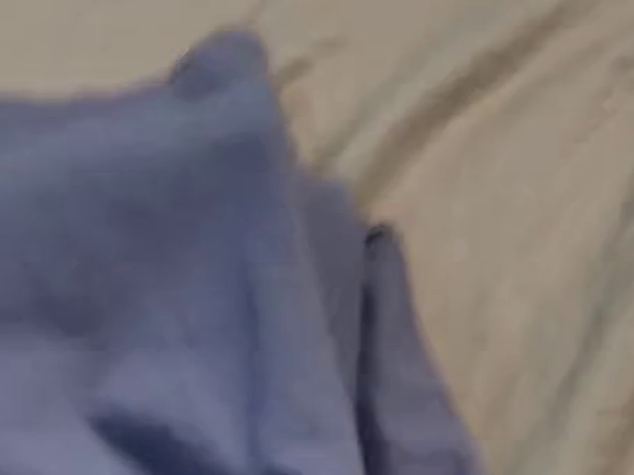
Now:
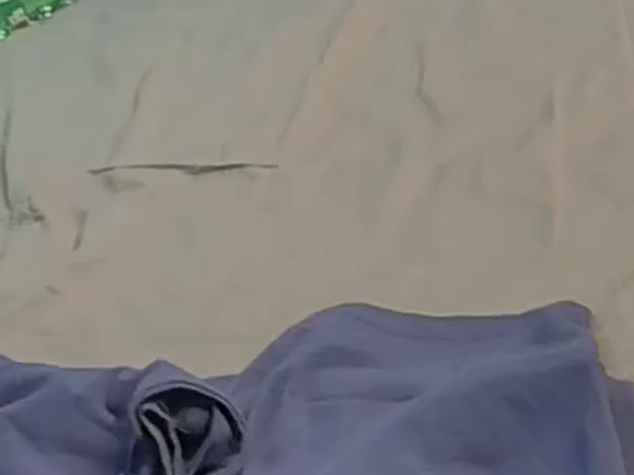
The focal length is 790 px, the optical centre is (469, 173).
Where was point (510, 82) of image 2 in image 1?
out of view
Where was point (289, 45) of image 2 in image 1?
out of view
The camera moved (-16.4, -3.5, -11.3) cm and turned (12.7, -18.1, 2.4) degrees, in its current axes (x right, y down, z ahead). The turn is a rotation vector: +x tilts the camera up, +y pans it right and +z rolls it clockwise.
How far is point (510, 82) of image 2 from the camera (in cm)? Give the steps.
Same point in image 1: out of view, so can't triangulate
Depth ≈ 60.6 cm
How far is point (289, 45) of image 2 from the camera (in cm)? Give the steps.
Same point in image 1: out of view, so can't triangulate
Depth ≈ 72.7 cm
